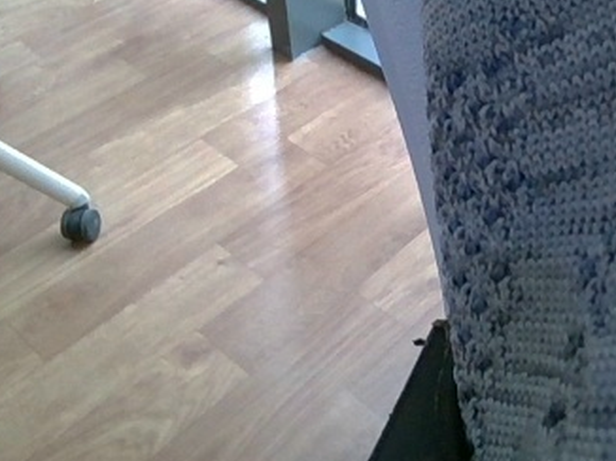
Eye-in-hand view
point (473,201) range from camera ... 3.1 inches
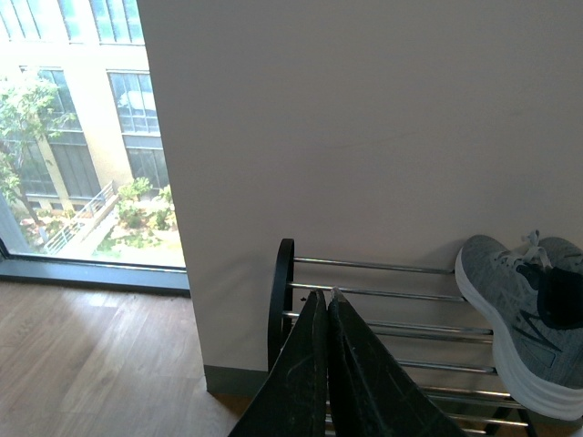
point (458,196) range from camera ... 20.3 inches
